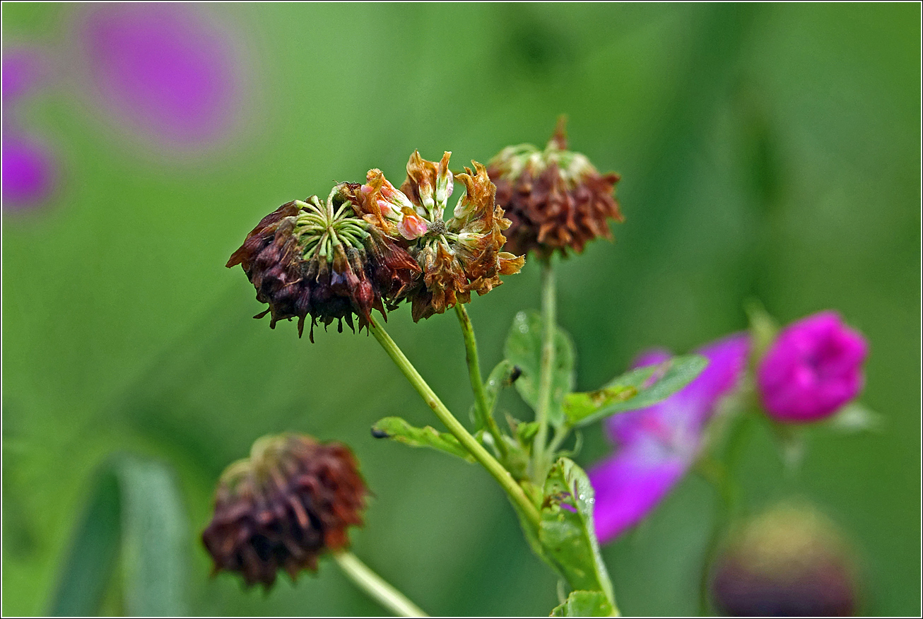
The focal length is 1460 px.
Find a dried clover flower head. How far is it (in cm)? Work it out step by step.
Location: (323, 262)
Edge pixels: (232, 254), (419, 269)
Size in pixels = √((419 − 232)² + (269 − 254)²) = 188 px
True size ≈ 2.1 cm
Distance = focal length × true size / size in pixels = 1460 × 2.1 / 188 = 16.3 cm
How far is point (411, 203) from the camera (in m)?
0.17
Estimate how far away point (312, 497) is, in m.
0.23
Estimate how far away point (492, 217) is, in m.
0.17
